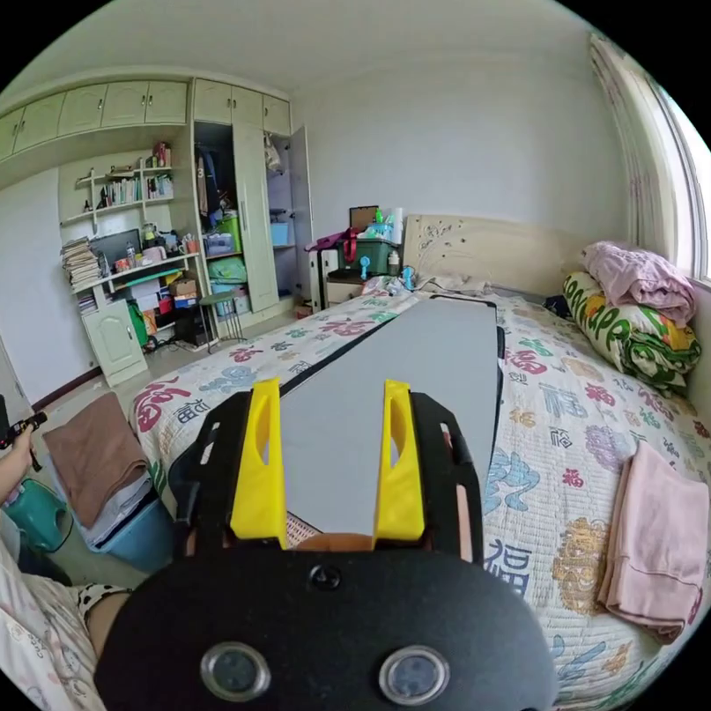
Q: Looking at this photo, is the spot at pixel [344, 248] or the spot at pixel [340, 339] farther from where the picture was taken?
A: The spot at pixel [344, 248].
Q: does the spot at pixel [359, 290] exceed 2 meters in distance from the camera
Answer yes or no.
A: Yes.
Q: From where the camera sits, does the spot at pixel [215, 244] lie nearer than the spot at pixel [374, 385]? Answer yes or no.
A: No.
Q: please estimate depth for the spot at pixel [402, 314]
(Unit: meters)
A: 1.53 meters.
Q: What distance separates the spot at pixel [442, 246] from the camera? (Unit: meters)
A: 2.71 meters.
Q: How far are the spot at pixel [344, 248] and the spot at pixel [215, 244] from each other? (Unit: meters)
A: 1.62 meters.
Q: Please estimate how far the spot at pixel [442, 246] lies from the spot at pixel [402, 314]. (Unit: meters)
A: 1.72 meters.
